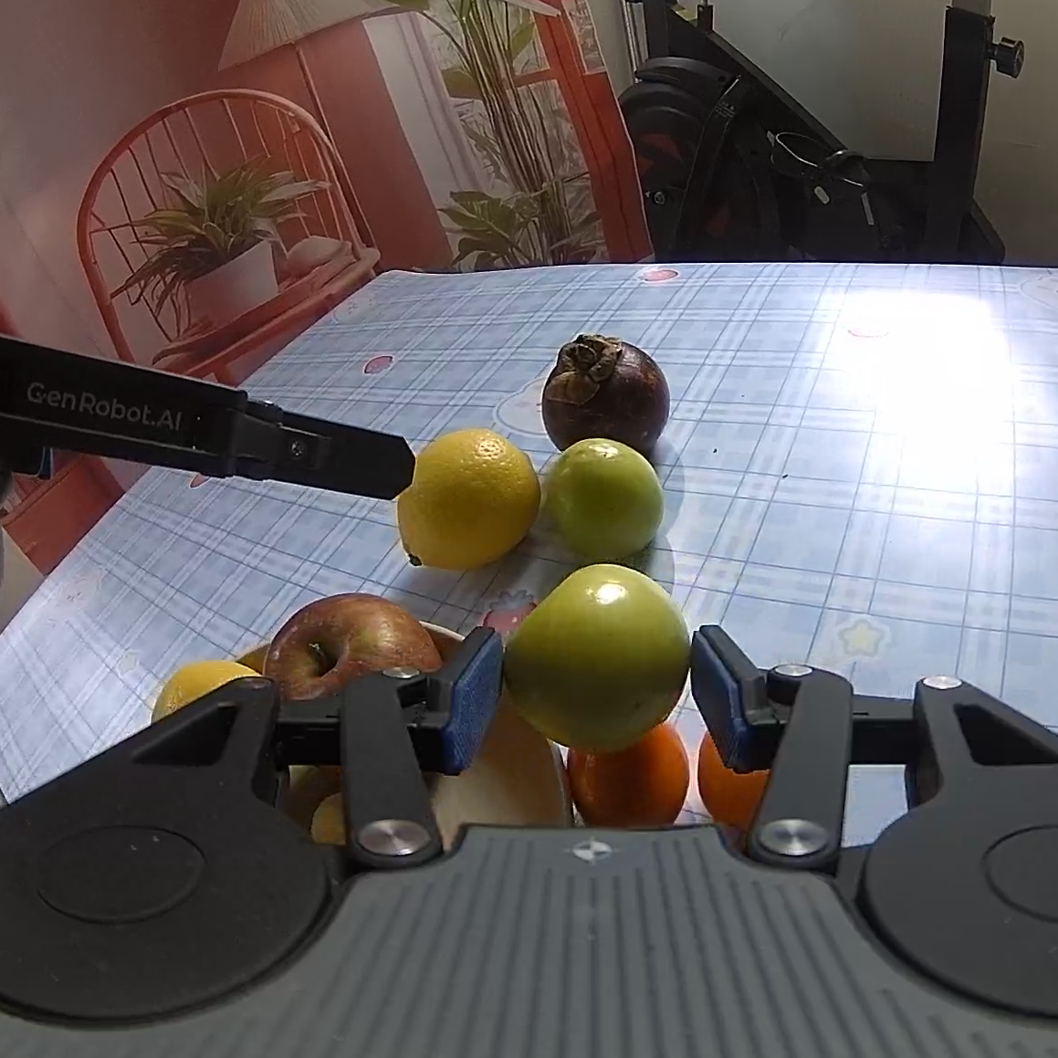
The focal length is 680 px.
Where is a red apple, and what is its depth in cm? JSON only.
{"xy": [347, 643], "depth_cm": 19.7}
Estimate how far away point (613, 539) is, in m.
0.263
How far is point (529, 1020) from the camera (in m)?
0.036
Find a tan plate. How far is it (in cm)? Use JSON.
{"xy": [507, 775], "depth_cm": 20.2}
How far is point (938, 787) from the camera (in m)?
0.061
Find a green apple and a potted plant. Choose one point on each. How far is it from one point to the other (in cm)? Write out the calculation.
Green apple: at (597, 658), depth ≈ 13.0 cm
Potted plant: at (223, 237), depth ≈ 82.9 cm
Difference across the image ≈ 64.4 cm
Depth difference = 82.9 - 13.0 = 69.9 cm
Distance = √(difference across the image² + depth difference²) = √(64.4² + 69.9²) = 95.0 cm
